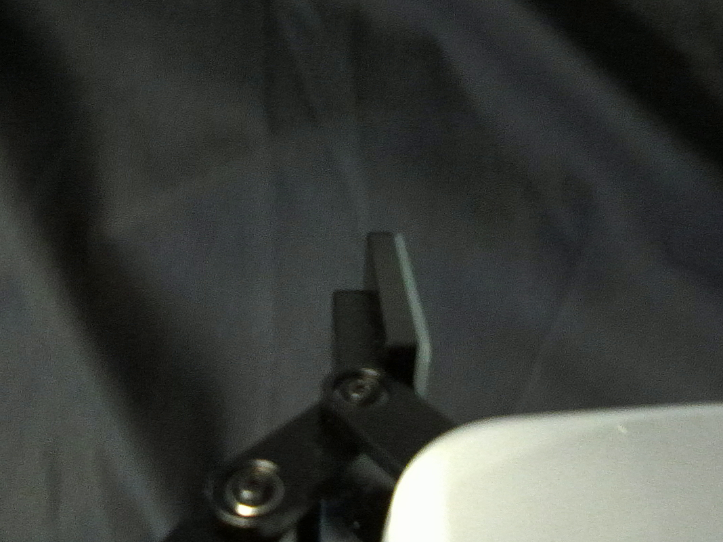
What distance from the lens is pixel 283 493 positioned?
93 millimetres

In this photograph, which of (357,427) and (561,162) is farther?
(561,162)

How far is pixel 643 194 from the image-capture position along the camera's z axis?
0.230m

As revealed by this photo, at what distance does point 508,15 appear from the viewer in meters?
0.223

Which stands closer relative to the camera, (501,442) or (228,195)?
(501,442)

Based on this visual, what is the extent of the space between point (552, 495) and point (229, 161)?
0.188 meters

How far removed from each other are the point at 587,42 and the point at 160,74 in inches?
5.38

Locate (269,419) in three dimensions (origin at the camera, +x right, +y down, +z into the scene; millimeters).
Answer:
(-32, 52, 249)

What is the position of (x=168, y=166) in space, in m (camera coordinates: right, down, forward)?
(-0.066, -0.036, 0.238)

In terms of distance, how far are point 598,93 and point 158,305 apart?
158mm

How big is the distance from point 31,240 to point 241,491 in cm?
18.2

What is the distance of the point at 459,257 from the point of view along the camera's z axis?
0.769 feet

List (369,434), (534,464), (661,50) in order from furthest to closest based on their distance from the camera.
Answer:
(661,50) > (369,434) > (534,464)

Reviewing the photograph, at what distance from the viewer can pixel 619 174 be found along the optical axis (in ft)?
0.752

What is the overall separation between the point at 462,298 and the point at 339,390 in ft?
0.451

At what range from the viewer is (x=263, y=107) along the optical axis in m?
0.234

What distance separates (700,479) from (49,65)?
0.230 metres

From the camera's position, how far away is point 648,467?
74 millimetres

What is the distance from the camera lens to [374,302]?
0.122 m

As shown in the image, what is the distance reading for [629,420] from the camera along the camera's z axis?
8.0 centimetres

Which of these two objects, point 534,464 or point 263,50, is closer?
point 534,464

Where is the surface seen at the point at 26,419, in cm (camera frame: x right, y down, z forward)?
(-12.3, 5.4, 25.4)

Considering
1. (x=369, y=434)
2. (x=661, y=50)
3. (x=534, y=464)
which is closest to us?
(x=534, y=464)
